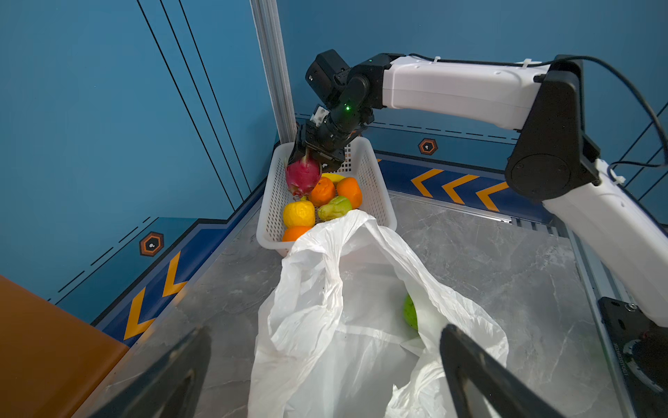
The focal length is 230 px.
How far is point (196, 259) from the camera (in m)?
0.541
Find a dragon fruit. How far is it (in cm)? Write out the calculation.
Location: (304, 170)
Endpoints: (287, 185), (321, 166)
Apparent size = sqrt((321 - 287)^2 + (185 - 166)^2) = 39 px
Physical size ≈ 9.4 cm
Depth = focal length * physical size / apparent size = 230 * 9.4 / 39 = 55.4 cm
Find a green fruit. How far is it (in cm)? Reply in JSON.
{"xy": [409, 308], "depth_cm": 38.4}
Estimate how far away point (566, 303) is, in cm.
41.2
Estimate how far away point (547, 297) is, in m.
0.421
